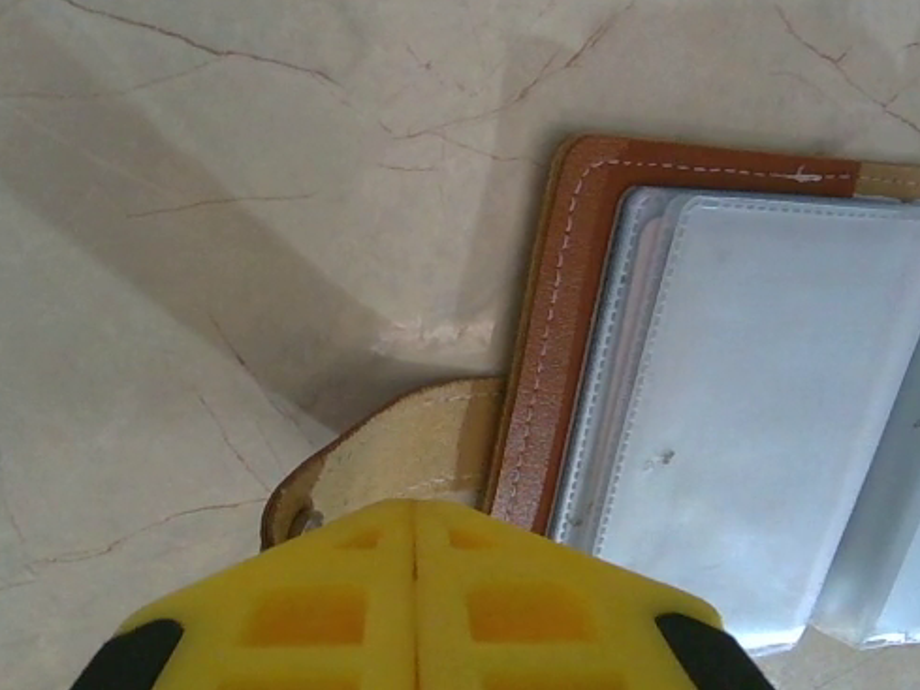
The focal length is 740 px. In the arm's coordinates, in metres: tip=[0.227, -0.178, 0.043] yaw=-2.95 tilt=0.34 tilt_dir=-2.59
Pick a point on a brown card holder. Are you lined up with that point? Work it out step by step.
Brown card holder: pixel (426, 446)
Going straight down, the gripper lands at: (358, 426)
Gap right in the image: about 0.011 m
Gap up in the image: about -0.006 m
Image right, in the arm's axes = (cos(yaw), sin(yaw)) = (cos(-2.95), sin(-2.95)) = (-0.982, -0.190)
Image up, in the arm's axes = (-sin(yaw), cos(yaw)) = (0.190, -0.982)
Move = gap right * image right + gap up * image up = 0.011 * (-0.982, -0.190) + (-0.006) * (0.190, -0.982) = (-0.012, 0.004) m
Goal = tip + move = (0.227, -0.178) + (-0.012, 0.004) = (0.215, -0.174) m
Length of the move = sqrt((-0.012)^2 + 0.004^2) = 0.013 m
Lined up (within 0.02 m)? 0.013 < 0.02, so yes
